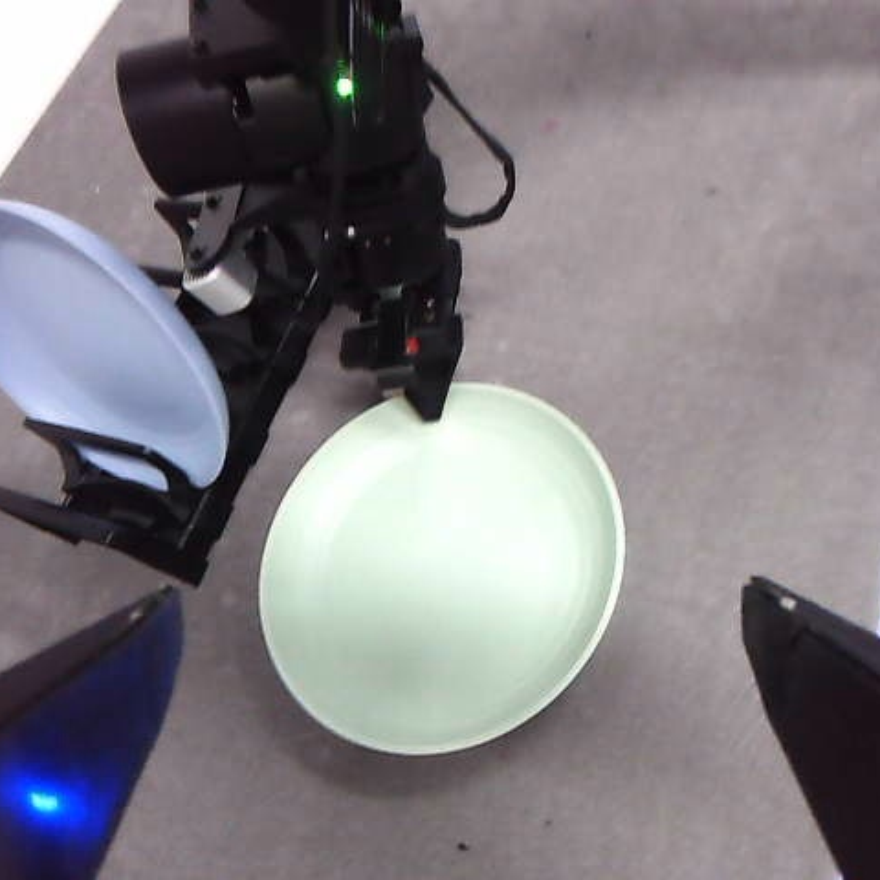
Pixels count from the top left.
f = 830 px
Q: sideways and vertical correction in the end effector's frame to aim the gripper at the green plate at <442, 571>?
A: left 1.2 centimeters, down 15.2 centimeters
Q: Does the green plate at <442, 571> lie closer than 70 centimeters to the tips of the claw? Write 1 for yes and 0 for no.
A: 1
